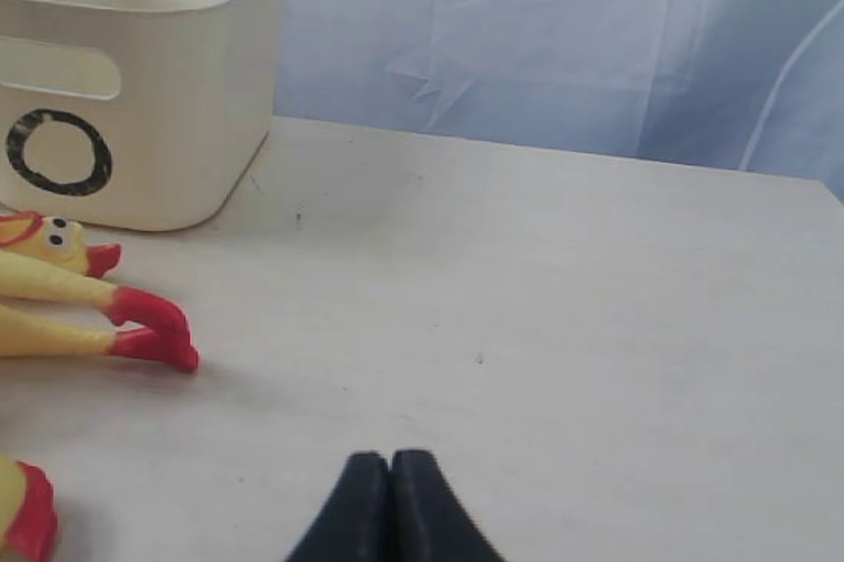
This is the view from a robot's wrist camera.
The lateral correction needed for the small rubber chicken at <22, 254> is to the left.
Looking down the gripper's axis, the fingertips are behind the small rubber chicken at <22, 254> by 10.9 in.
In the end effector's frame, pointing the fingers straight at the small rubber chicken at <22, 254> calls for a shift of 7.4 in to the left and 1.6 in down.
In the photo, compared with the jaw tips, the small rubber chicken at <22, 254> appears higher.
